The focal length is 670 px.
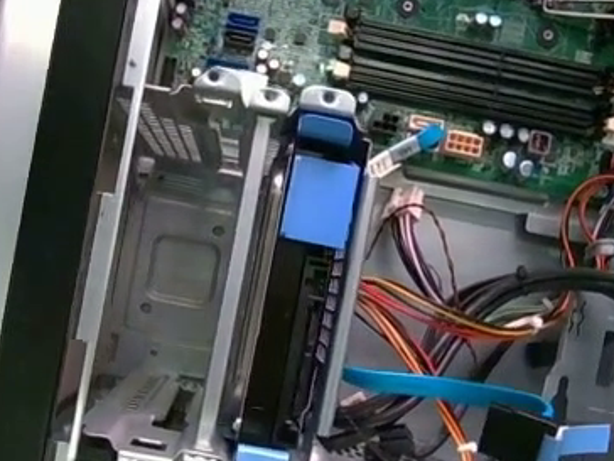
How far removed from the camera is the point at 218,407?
0.207m

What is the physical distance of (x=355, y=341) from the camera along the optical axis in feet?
1.191

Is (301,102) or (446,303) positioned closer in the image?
(301,102)

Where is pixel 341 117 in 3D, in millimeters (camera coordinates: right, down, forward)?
(10, -35, 213)

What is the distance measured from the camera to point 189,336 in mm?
354

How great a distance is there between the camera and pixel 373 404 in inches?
11.55

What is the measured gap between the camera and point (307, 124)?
8.10 inches

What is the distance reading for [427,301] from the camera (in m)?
0.295

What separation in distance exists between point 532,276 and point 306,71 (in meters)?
0.151

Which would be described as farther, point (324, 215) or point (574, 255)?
point (574, 255)

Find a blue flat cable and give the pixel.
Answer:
[447, 387]

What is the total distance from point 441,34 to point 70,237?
0.786 ft

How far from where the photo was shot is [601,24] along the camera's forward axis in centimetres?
36.7

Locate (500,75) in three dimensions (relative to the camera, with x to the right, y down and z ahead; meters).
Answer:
(0.098, -0.078, 0.359)

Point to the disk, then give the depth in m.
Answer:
[299, 323], 0.211 m

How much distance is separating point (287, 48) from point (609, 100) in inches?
6.54

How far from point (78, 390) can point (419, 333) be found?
17.5cm

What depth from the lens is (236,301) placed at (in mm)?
209

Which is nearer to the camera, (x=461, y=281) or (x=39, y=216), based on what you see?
(x=39, y=216)
